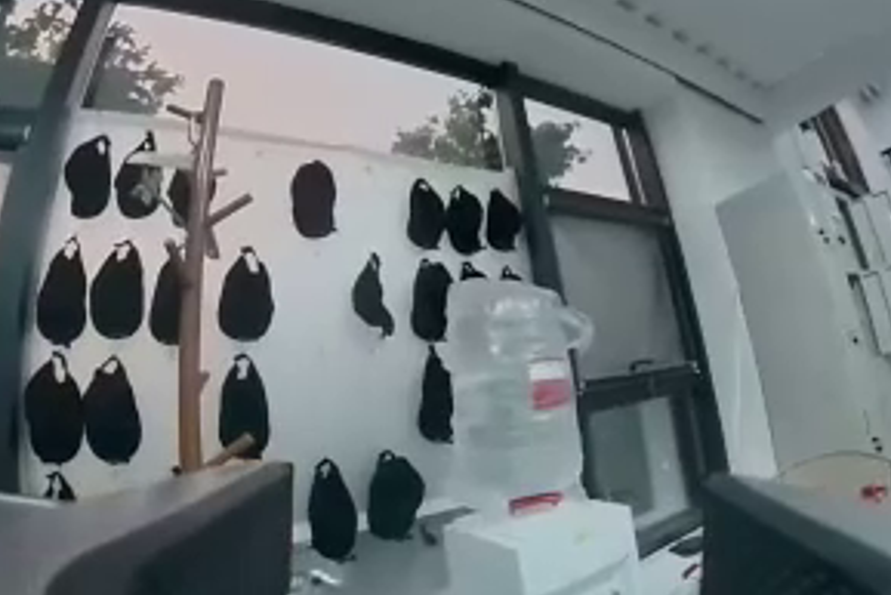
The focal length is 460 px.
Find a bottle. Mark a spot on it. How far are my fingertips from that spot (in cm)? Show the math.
Where the fingertips would meet: pixel (456, 468), depth ≈ 10.7 cm
Bottle: pixel (510, 340), depth ≈ 92.8 cm
Forward = object depth - fingertip depth = 92.8 - 10.7 = 82.1 cm
Right of the fingertips ≈ 5.7 cm
Down from the fingertips ≈ 13.0 cm
Straight-line distance = sqrt(forward^2 + right^2 + down^2) = sqrt(82.1^2 + 5.7^2 + 13.0^2) = 83.3 cm
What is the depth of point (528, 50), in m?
2.070
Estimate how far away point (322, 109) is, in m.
1.603
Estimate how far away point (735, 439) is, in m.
1.914
